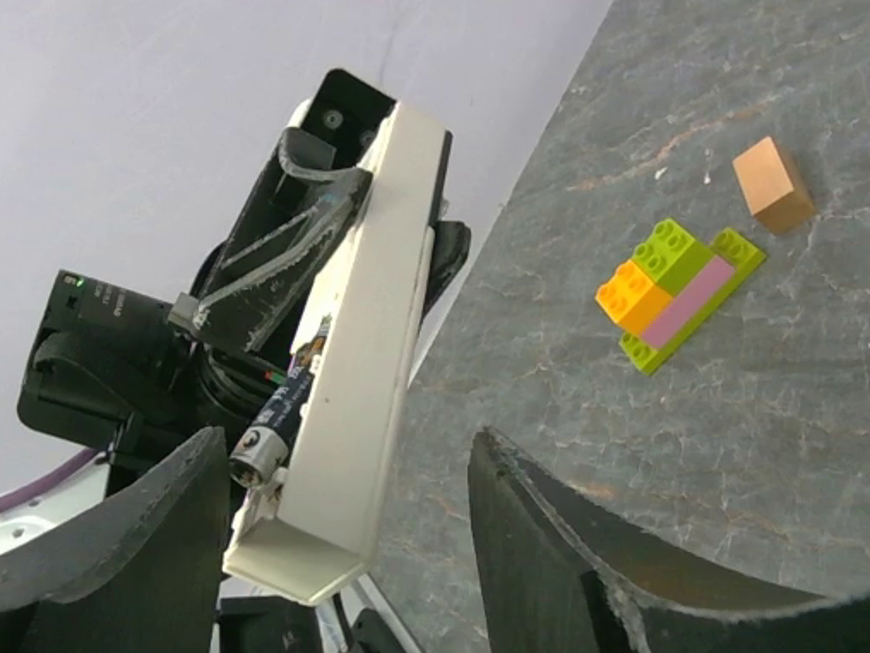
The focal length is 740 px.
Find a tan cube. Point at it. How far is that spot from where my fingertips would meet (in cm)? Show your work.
Where the fingertips would meet: at (349, 440), depth ≈ 15.0 cm
Tan cube: at (773, 184), depth ≈ 40.6 cm
Forward = object depth − fingertip depth = 40.6 − 15.0 = 25.6 cm
Right of the fingertips ≈ 23.1 cm
Down from the fingertips ≈ -11.2 cm
Straight-line distance = √(forward² + right² + down²) = √(25.6² + 23.1² + (-11.2)²) = 36.3 cm
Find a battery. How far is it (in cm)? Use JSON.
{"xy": [274, 417], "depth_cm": 16.0}
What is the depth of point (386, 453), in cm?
15.0
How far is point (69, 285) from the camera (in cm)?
31.0
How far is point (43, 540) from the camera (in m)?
0.089
